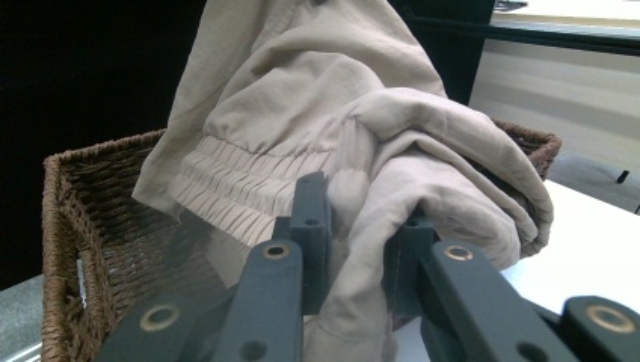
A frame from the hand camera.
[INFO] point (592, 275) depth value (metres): 0.308
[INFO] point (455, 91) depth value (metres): 1.194
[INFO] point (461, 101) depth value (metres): 1.201
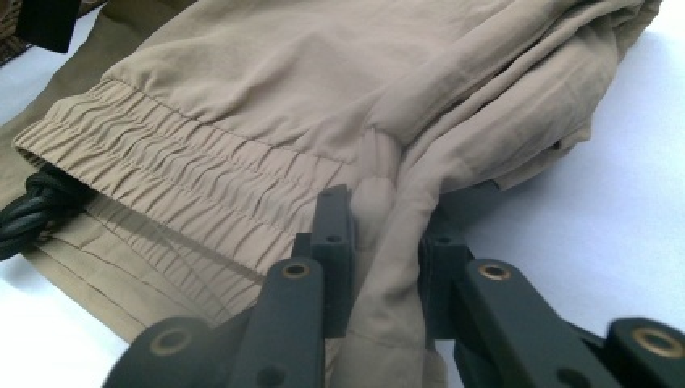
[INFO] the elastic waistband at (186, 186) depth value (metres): 0.148
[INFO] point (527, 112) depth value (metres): 0.086
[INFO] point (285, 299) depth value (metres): 0.061
